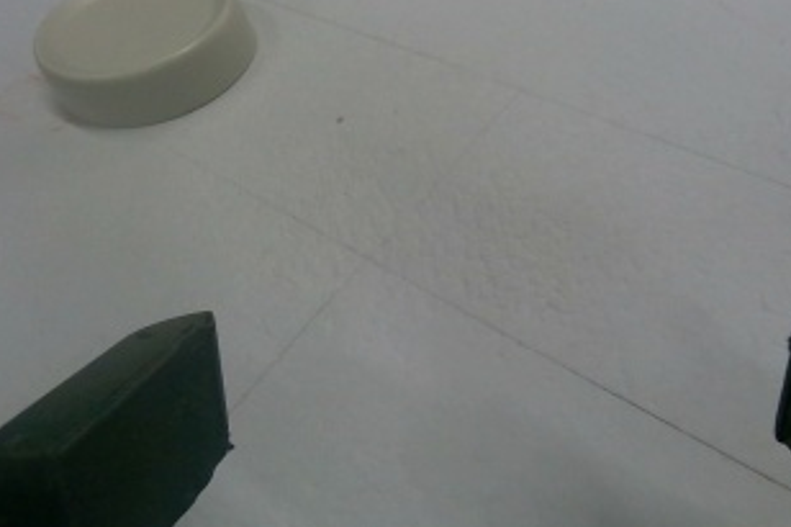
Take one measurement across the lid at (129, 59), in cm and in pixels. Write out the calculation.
Actual size ≈ 8.1 cm
Edges: (37, 59), (252, 59)
Size in the image = 252 − 37 = 215 px
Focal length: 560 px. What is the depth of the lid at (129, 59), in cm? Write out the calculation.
Distance from the camera = focal length × actual size ÷ size in the image = 560 × 8.1 ÷ 215 = 21.1 cm
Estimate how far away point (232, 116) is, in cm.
21.7
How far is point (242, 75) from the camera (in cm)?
23.1
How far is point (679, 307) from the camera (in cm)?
15.9
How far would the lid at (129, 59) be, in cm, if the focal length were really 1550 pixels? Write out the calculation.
Distance from the camera = focal length × actual size ÷ size in the image = 1550 × 8.1 ÷ 215 = 58.4 cm
